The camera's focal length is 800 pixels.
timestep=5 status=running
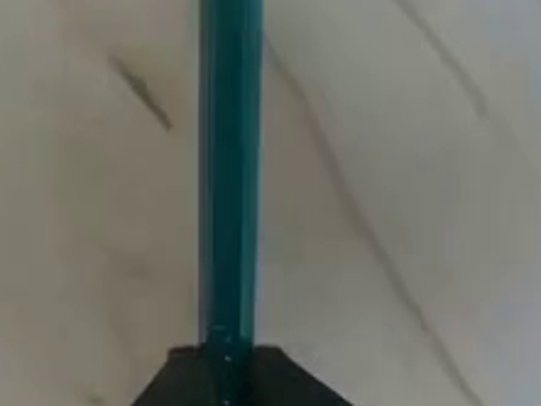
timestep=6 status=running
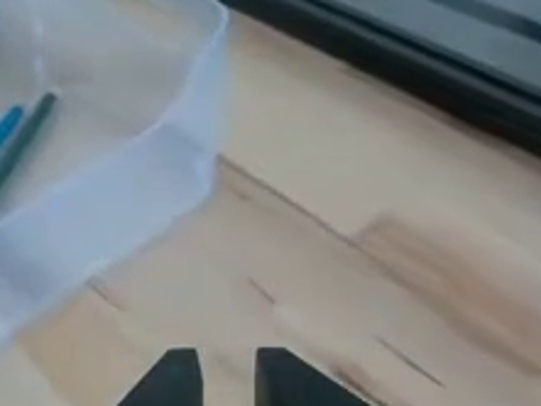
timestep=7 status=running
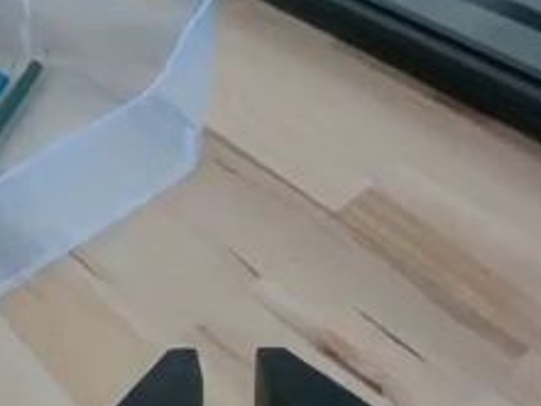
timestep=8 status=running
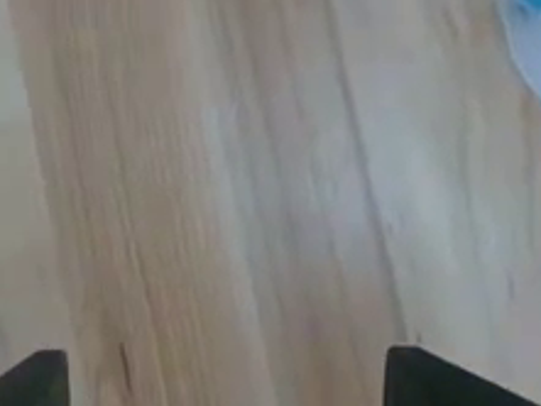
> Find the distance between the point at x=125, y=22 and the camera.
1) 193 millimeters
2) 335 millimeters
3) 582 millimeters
1) 193 millimeters
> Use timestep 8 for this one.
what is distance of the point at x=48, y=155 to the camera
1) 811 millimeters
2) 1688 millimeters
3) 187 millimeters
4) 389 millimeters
3) 187 millimeters
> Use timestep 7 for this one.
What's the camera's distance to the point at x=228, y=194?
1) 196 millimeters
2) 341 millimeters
2) 341 millimeters
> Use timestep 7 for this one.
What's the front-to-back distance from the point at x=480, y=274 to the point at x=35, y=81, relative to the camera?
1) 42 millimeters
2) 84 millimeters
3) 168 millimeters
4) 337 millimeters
2) 84 millimeters
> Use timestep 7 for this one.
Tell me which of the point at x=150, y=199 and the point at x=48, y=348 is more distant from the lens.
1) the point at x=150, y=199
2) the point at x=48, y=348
1) the point at x=150, y=199
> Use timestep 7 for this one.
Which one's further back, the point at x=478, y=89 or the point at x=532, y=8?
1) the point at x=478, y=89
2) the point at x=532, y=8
2) the point at x=532, y=8
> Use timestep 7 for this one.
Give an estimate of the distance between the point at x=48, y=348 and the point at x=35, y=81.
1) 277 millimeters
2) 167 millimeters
2) 167 millimeters
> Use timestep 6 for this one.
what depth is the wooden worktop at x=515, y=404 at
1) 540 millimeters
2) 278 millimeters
2) 278 millimeters
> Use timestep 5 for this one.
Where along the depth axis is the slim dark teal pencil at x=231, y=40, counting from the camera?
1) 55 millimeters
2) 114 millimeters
2) 114 millimeters
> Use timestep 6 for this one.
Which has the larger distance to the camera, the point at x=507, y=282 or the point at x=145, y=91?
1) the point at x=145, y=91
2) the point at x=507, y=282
1) the point at x=145, y=91
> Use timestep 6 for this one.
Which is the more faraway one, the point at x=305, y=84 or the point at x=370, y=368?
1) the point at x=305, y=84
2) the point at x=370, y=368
1) the point at x=305, y=84
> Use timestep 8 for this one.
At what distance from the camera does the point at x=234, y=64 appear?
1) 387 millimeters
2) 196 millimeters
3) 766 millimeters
2) 196 millimeters
